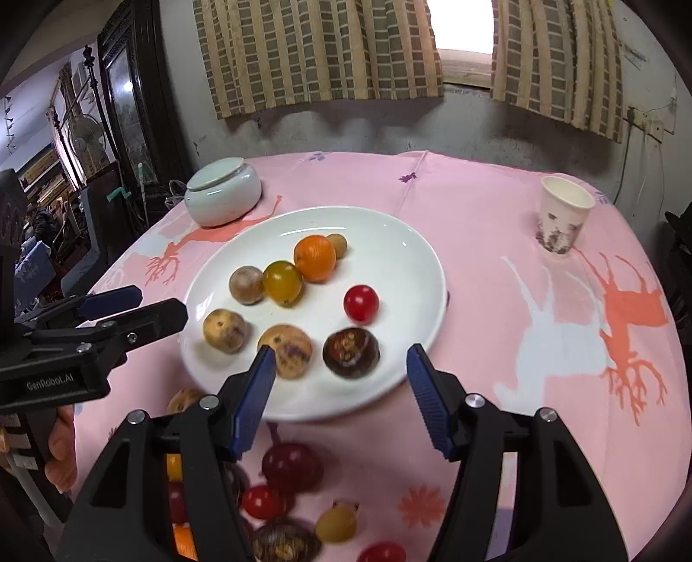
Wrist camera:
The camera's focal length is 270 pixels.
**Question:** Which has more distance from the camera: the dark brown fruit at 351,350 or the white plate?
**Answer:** the white plate

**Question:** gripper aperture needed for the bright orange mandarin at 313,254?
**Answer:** ~40 mm

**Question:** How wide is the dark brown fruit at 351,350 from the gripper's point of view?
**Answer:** ~41 mm

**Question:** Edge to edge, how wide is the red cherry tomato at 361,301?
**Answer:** ~29 mm

